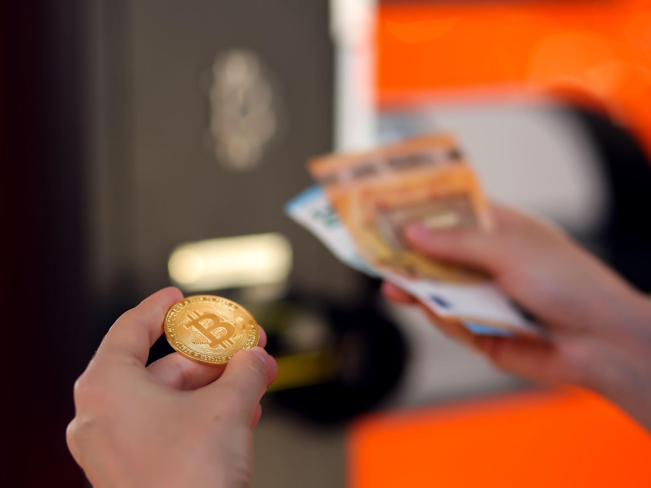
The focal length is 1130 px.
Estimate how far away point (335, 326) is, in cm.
73.2
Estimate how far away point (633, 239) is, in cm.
88.8
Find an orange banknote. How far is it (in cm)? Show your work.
Position in the image: (405, 201)
Endpoints: (309, 168), (490, 228)
Span in the image = √((490 - 309)² + (228 - 168)²) = 191 px
Physical span ≈ 10.1 cm
Depth = focal length × physical span / span in the image = 1130 × 10.1 / 191 = 59.8 cm
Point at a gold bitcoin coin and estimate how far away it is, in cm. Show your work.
Position in the image: (209, 328)
Endpoints: (165, 323), (257, 333)
Span in the image = √((257 - 165)² + (333 - 323)²) = 93 px
Physical span ≈ 3.5 cm
Depth = focal length × physical span / span in the image = 1130 × 3.5 / 93 = 42.5 cm
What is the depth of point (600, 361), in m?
0.556
